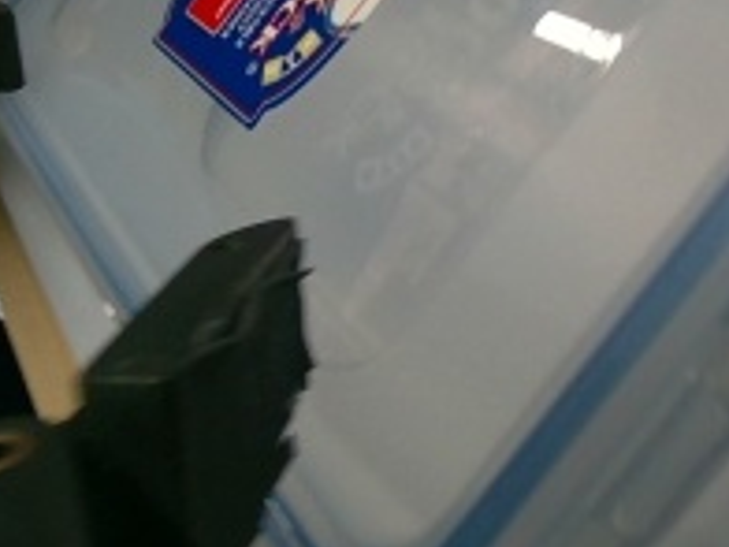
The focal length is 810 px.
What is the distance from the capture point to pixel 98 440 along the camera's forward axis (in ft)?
0.237

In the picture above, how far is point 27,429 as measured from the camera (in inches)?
2.86

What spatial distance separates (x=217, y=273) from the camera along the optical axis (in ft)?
0.290

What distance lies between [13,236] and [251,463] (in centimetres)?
24.0

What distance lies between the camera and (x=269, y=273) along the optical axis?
0.089 meters

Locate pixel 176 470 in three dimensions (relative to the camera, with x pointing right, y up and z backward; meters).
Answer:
(-0.015, -0.016, -0.071)

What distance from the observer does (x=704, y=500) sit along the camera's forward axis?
0.136 m

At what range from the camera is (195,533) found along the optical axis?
0.072m

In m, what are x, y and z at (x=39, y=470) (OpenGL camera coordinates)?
(-0.024, -0.015, -0.067)

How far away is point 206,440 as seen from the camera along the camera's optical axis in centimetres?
7.4

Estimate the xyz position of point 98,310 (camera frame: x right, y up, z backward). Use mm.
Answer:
(-76, -10, -254)

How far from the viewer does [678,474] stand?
139mm

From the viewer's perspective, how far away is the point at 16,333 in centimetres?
27.2
